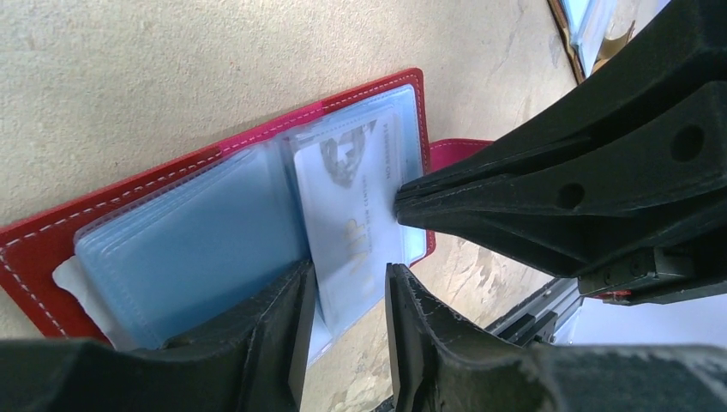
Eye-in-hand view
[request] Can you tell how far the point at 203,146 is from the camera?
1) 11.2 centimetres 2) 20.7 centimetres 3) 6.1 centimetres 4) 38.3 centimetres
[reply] 1) 11.2 centimetres
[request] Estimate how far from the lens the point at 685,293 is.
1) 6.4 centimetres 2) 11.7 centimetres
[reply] 2) 11.7 centimetres
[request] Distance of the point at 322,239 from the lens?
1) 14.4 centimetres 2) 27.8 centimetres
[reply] 1) 14.4 centimetres
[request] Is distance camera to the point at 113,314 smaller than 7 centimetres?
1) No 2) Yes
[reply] 1) No
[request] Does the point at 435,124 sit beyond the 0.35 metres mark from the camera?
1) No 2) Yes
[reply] 1) No
